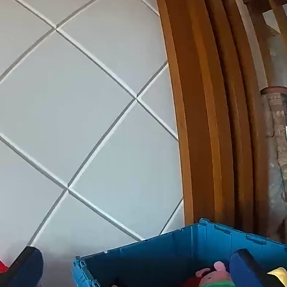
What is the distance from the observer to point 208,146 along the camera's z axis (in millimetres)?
870

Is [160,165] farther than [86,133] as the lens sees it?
Yes

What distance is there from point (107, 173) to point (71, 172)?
0.415ft

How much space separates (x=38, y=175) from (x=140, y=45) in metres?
0.641

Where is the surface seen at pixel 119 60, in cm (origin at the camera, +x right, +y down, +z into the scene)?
(-8.7, -32.5, 84.1)

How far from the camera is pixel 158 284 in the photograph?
55.1 cm

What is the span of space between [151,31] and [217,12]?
35.1 centimetres

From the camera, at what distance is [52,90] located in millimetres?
715

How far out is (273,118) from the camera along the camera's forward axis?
1.131 meters

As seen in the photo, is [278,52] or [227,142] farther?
[278,52]

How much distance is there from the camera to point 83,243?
0.717 m

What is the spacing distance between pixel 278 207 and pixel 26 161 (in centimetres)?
115.9

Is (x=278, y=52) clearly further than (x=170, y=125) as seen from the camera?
Yes

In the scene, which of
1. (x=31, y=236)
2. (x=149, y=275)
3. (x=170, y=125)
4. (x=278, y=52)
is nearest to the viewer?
(x=149, y=275)

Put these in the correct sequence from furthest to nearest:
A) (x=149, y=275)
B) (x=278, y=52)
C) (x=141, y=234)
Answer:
1. (x=278, y=52)
2. (x=141, y=234)
3. (x=149, y=275)

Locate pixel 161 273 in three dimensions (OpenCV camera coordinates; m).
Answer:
(0.053, 0.361, 0.562)

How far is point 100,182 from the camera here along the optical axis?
0.770 meters

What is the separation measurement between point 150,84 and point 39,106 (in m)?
0.433

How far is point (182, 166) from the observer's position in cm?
85.2

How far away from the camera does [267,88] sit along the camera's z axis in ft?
3.812

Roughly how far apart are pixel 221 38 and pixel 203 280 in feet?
3.152

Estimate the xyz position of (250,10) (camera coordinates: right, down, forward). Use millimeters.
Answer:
(812, -1062, 1397)

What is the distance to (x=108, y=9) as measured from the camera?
833mm
